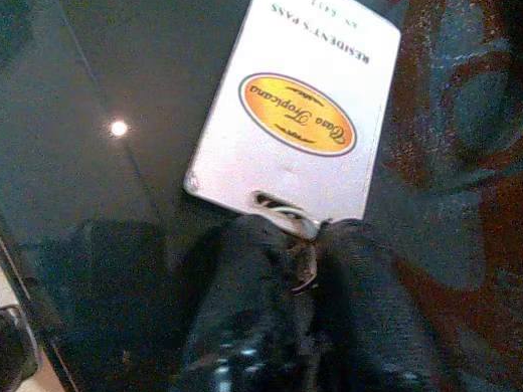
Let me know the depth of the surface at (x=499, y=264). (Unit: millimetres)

about 136 millimetres

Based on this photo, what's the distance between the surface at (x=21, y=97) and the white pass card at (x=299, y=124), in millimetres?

about 71 millimetres

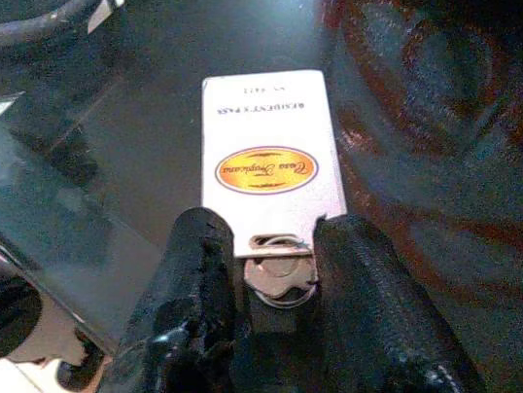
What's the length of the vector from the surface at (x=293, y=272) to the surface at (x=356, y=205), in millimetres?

about 39 millimetres

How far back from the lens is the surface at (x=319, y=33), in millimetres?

about 174 millimetres

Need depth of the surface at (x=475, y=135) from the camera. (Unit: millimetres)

about 150 millimetres

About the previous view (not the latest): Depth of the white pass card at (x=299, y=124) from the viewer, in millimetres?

about 118 millimetres

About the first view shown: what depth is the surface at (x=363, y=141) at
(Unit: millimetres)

about 124 millimetres

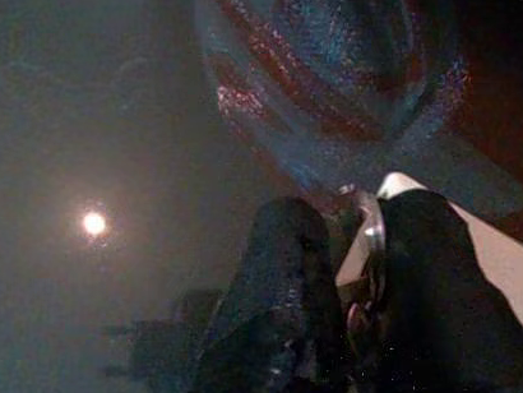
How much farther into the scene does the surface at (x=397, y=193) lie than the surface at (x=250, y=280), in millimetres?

about 21 millimetres

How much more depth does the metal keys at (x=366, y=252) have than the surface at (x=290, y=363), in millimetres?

about 23 millimetres

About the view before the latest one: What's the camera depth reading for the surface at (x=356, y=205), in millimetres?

about 135 millimetres

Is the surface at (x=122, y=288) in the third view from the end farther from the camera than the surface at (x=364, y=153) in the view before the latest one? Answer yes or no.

no

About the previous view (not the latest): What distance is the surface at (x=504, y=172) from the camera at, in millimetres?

about 142 millimetres

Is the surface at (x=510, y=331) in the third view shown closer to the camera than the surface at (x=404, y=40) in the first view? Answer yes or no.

yes

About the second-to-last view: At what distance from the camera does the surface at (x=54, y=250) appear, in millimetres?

about 135 millimetres

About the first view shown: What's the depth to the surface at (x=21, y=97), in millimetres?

about 95 millimetres

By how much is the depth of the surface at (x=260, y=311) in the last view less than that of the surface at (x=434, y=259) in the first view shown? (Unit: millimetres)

64 millimetres

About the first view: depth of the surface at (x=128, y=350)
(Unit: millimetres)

about 87 millimetres

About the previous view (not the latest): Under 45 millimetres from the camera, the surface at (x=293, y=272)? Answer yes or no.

no

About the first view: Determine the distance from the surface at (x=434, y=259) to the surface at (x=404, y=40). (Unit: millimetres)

about 80 millimetres

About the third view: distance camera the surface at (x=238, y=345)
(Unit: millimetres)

about 64 millimetres

